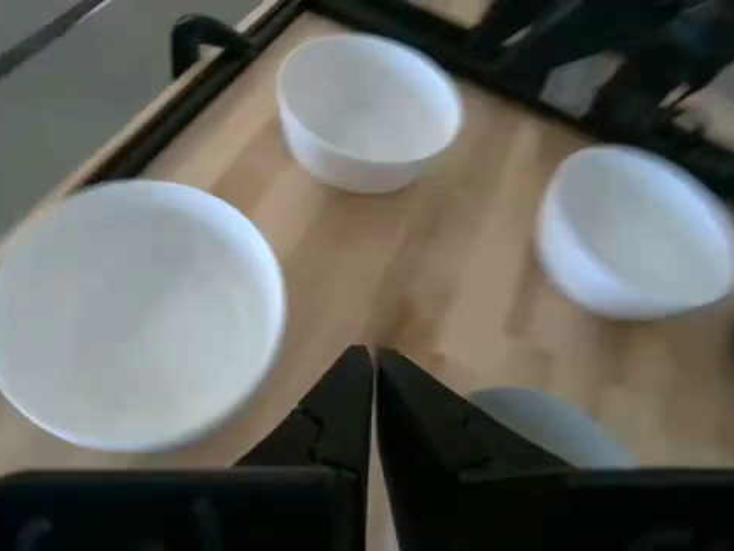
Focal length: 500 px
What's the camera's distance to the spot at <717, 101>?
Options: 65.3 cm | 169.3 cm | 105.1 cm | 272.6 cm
65.3 cm

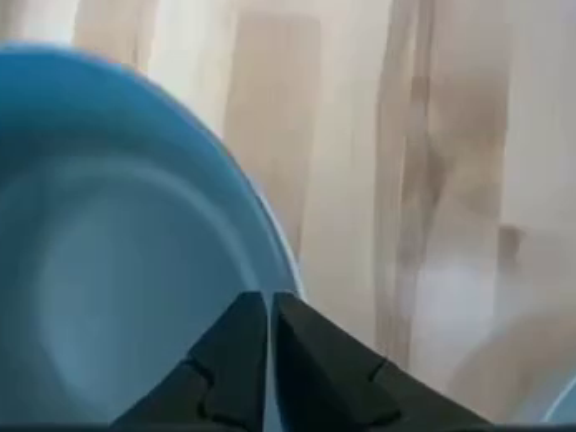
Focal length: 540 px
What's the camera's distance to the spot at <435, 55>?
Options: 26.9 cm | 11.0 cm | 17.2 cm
26.9 cm

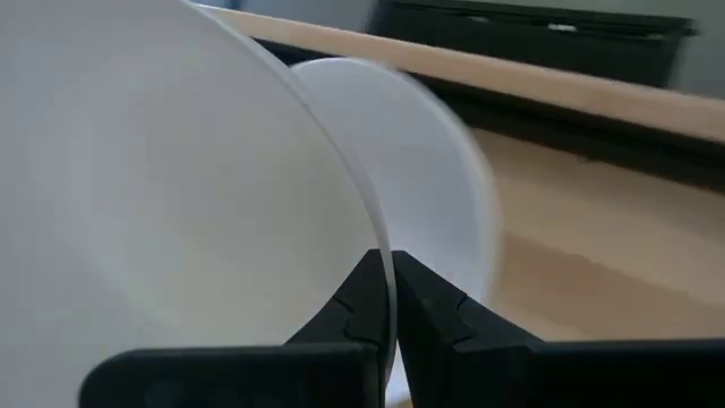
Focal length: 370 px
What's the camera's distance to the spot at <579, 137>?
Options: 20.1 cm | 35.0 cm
20.1 cm

